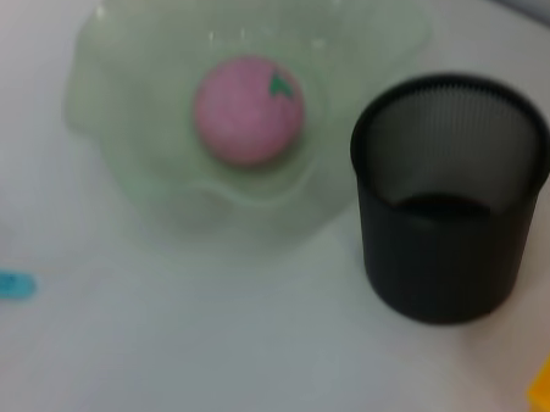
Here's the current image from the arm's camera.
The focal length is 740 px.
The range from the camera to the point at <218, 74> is 0.42 meters.
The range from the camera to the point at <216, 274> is 0.41 meters.
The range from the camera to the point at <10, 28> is 0.56 meters.
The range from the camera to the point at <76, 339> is 0.40 meters.
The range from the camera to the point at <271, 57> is 0.50 meters.
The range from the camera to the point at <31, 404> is 0.39 meters.
